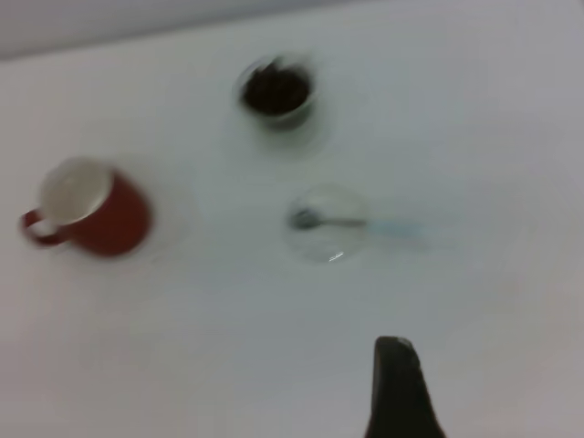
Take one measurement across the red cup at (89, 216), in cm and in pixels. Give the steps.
Real span ~ 8.2 cm
Edges: (73, 243), (117, 171)
Span in the image = sqrt((117 - 73)**2 + (243 - 171)**2) = 84 px
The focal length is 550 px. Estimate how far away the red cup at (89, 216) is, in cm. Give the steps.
Distance from the camera = focal length * real span / span in the image = 550 * 8.2 / 84 = 53.7 cm
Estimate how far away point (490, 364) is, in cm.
48.2
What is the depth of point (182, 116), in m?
0.675
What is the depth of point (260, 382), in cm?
51.6
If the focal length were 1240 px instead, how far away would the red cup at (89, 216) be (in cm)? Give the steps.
Distance from the camera = focal length * real span / span in the image = 1240 * 8.2 / 84 = 121.0 cm
